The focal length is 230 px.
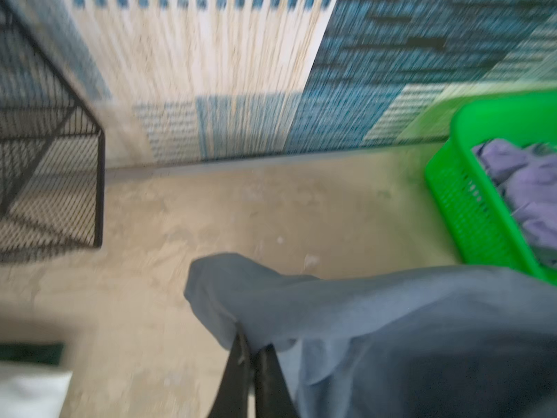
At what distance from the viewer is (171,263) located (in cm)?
28.2

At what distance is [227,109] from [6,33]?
7.60 inches

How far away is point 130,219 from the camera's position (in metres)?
0.286

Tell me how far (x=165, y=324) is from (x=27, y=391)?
11.8 cm

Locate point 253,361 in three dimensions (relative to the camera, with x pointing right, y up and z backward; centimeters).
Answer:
(-0.9, -4.6, -7.6)

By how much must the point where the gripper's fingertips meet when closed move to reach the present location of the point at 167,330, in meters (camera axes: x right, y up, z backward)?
(-0.116, -0.082, -0.165)

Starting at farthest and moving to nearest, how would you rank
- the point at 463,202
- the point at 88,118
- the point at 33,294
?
the point at 463,202
the point at 33,294
the point at 88,118

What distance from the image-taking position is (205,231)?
30.4cm

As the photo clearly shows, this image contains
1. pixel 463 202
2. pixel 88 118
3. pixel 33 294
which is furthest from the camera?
pixel 463 202

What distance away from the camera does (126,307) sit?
10.07 inches

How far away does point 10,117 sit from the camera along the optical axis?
0.196 meters

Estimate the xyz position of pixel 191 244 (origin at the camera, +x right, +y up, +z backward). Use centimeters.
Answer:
(-11.5, -4.2, -29.5)

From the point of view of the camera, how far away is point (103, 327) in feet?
0.801

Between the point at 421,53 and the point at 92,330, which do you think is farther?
the point at 421,53

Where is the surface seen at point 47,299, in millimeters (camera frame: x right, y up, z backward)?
(-262, -96, -238)

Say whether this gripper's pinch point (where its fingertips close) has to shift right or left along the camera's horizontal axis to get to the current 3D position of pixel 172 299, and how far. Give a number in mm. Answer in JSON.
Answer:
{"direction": "left", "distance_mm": 116}

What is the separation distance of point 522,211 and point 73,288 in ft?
1.952

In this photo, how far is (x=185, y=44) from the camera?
0.198 metres

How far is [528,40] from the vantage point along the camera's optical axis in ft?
1.023

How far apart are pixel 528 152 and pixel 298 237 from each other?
1.355 ft

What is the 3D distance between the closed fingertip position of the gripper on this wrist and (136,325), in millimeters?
231

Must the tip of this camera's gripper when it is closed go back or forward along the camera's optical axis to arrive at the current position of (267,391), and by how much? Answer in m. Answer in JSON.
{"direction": "back", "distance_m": 0.031}

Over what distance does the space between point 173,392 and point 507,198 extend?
502 millimetres

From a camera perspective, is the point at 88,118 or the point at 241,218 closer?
the point at 88,118

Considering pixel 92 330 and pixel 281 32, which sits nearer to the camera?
pixel 281 32

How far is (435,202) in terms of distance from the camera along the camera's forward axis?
1.313 feet

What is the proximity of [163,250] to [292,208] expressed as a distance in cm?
18.3
